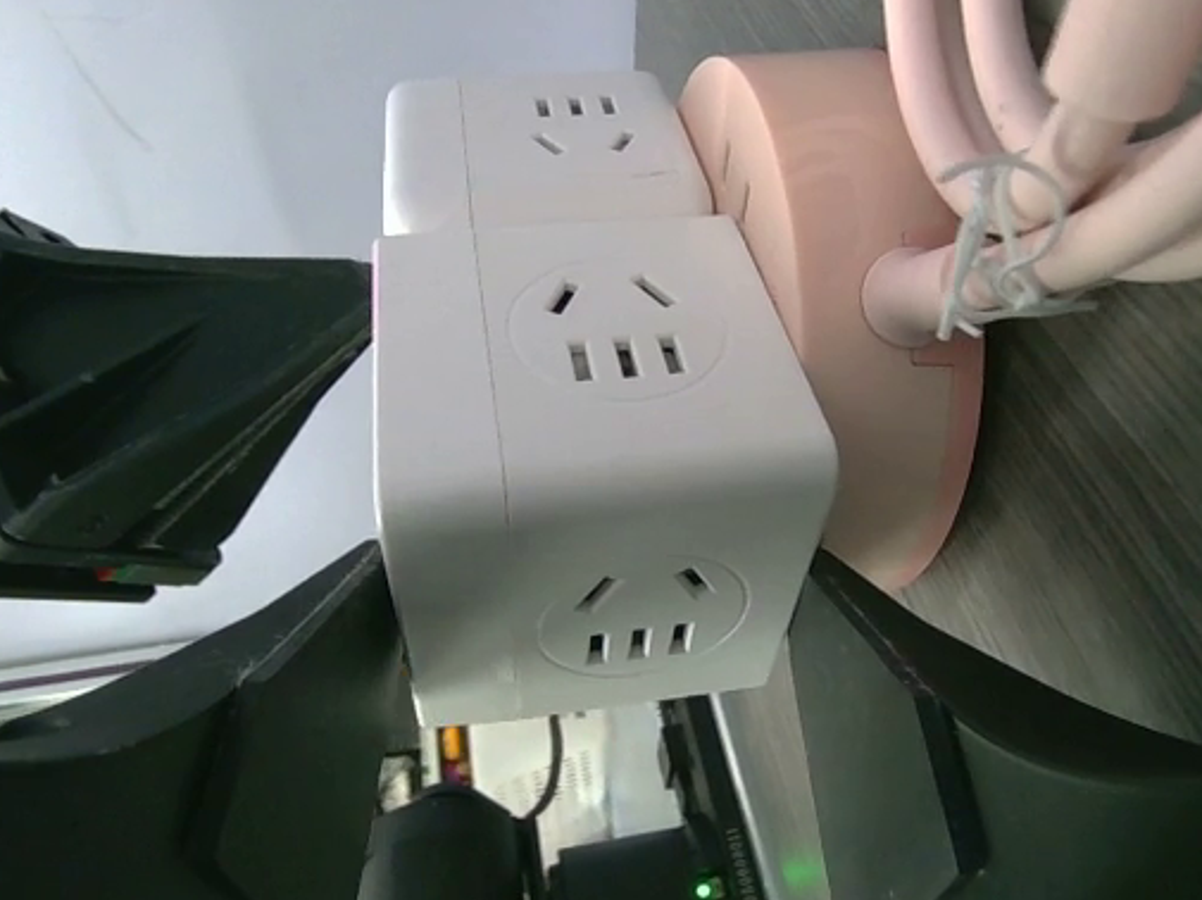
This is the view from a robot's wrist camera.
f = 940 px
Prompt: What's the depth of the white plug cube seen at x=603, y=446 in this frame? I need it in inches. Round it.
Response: Around 5 in.

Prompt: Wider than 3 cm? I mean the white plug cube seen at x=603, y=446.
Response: yes

